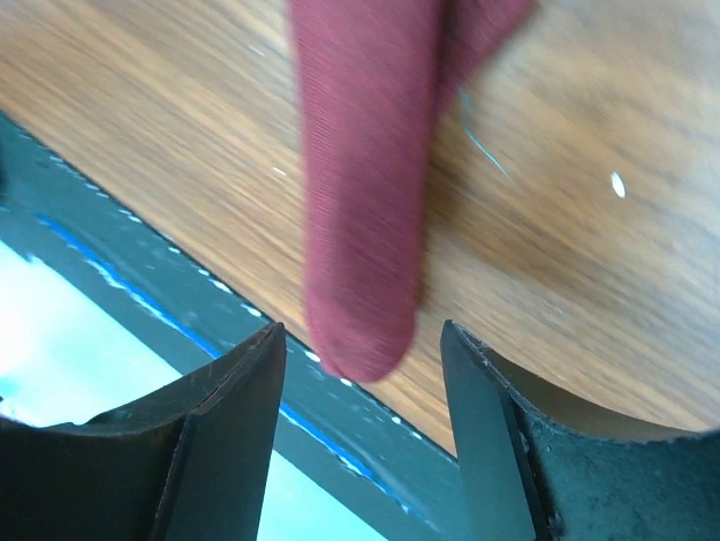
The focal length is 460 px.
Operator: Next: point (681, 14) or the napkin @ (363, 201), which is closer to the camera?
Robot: point (681, 14)
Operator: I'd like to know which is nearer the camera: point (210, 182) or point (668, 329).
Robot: point (668, 329)
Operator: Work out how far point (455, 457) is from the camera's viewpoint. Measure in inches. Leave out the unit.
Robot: 9.5
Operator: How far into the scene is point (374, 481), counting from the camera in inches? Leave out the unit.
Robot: 11.1
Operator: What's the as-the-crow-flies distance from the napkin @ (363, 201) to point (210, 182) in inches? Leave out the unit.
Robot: 4.2
